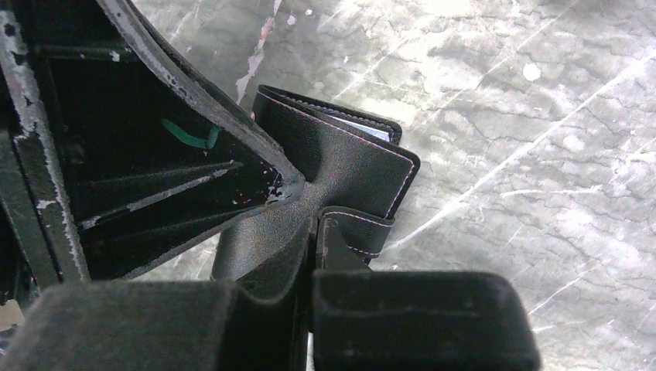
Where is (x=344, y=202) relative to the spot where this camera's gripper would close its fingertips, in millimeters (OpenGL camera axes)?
(11, 10, -10)

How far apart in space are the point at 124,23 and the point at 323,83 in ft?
0.346

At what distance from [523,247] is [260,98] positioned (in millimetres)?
151

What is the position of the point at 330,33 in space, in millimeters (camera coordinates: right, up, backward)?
(-2, 69, -154)

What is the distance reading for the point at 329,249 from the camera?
0.102 meters

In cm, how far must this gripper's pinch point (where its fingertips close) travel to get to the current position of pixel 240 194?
4.3

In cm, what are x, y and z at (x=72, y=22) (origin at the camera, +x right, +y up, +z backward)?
(-4.9, 3.0, -6.2)

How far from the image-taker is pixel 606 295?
176mm

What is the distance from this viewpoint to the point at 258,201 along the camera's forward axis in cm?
12.8

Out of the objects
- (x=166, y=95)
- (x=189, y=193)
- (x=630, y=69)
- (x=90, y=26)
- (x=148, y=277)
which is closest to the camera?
(x=90, y=26)

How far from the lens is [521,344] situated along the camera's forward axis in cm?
2.9

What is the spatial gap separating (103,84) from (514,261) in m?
0.189

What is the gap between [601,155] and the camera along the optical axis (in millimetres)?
158

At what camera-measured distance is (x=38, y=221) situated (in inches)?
2.76

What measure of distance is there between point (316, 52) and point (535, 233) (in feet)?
0.466

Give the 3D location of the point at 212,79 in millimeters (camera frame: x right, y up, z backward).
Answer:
(-60, 52, -165)

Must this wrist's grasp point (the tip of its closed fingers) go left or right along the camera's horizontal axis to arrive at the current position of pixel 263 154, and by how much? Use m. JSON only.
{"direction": "left", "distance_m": 0.019}

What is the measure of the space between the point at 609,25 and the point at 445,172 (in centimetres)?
9.3

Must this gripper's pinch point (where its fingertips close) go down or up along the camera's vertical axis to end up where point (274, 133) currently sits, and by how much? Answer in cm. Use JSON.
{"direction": "up", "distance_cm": 4.2}

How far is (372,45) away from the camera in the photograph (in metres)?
0.154

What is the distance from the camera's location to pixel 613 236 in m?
0.167

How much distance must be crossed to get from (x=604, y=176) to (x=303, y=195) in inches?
5.72

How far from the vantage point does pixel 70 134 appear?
0.249ft

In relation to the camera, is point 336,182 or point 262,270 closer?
point 262,270

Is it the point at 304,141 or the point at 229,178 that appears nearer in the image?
the point at 229,178

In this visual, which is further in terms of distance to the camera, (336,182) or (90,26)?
(336,182)

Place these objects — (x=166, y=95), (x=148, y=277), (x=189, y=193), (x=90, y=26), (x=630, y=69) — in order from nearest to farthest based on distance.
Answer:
(x=90, y=26), (x=166, y=95), (x=189, y=193), (x=630, y=69), (x=148, y=277)
